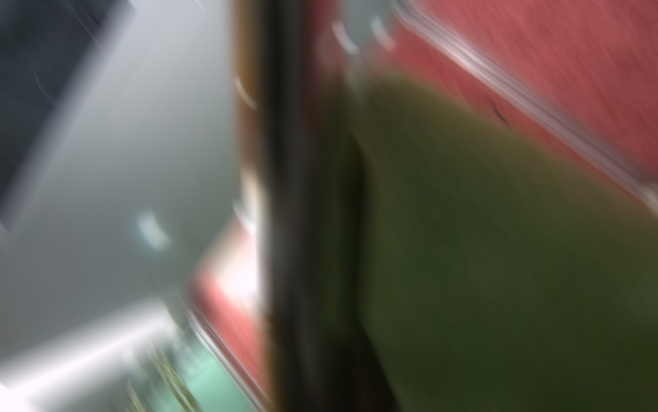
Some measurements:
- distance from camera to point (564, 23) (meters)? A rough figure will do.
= 0.4
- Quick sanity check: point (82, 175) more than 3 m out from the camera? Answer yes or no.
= No
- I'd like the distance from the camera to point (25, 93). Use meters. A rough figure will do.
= 1.4
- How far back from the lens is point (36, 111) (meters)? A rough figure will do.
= 1.5
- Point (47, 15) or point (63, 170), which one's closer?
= point (47, 15)
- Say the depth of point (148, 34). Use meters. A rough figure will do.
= 1.3
